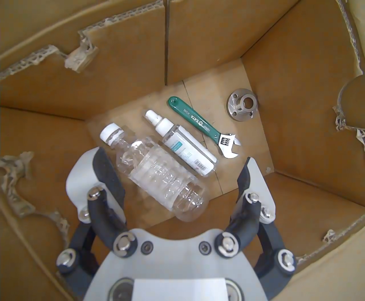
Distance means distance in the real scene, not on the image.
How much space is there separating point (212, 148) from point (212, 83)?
118mm

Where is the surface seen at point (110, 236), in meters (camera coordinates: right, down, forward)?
(-0.031, 0.039, 0.061)

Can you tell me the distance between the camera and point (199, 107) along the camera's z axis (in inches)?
9.75

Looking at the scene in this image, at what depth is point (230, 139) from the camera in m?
0.250

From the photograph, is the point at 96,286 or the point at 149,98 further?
the point at 149,98

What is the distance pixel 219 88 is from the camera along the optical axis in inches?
9.75

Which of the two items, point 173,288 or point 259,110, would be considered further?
point 259,110

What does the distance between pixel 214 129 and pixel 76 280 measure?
0.781ft

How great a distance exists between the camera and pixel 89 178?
0.263ft

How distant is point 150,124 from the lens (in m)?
0.242

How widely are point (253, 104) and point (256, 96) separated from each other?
0.077 feet

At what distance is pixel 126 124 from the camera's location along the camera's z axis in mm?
239

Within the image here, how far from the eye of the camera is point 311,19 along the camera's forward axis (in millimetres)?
125

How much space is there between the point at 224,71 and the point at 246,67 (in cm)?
4.2

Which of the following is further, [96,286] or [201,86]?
[201,86]

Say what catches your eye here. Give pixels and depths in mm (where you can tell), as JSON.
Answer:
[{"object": "green-handled wrench", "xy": [205, 125], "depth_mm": 238}, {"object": "clear plastic bottle", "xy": [159, 171]}, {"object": "spray bottle", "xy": [180, 141], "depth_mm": 210}, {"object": "metal flange", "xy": [242, 104], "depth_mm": 239}]

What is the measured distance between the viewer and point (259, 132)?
26.4cm

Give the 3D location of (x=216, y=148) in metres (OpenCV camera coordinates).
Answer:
(0.072, -0.007, 0.258)
